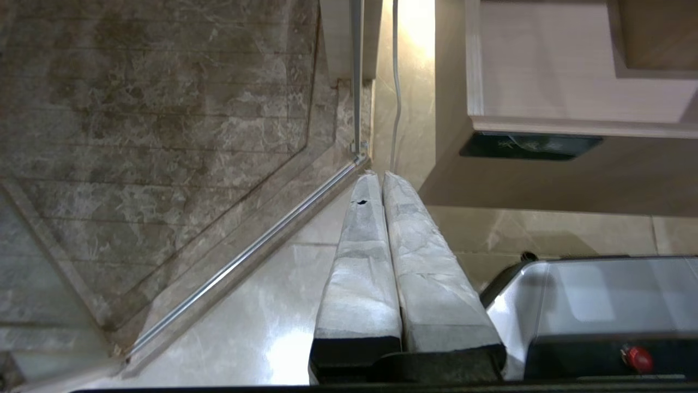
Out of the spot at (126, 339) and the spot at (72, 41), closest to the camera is the spot at (126, 339).
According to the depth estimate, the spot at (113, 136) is 10.4 inches from the camera.
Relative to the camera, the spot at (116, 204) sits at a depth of 9.9 inches.
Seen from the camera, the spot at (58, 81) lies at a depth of 10.9 inches.
